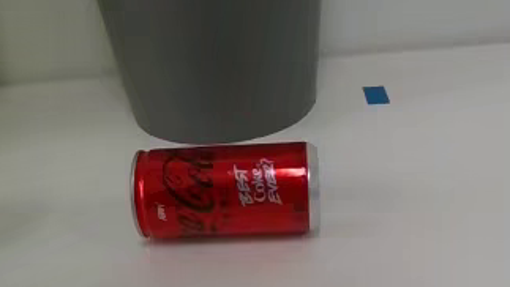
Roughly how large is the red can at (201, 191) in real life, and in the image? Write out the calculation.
Physical size ≈ 10.4 cm
Edge pixels: (131, 194), (317, 187)
Size in the image = sqrt((317 - 131)^2 + (194 - 187)^2) = 186 px
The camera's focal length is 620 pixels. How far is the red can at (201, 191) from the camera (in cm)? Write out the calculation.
Depth = focal length * physical size / size in the image = 620 * 10.4 / 186 = 34.7 cm
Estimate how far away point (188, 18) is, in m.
0.418
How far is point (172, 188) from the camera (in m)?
0.343
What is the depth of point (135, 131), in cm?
50.6
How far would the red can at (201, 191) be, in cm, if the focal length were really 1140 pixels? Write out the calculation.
Depth = focal length * physical size / size in the image = 1140 * 10.4 / 186 = 63.7 cm
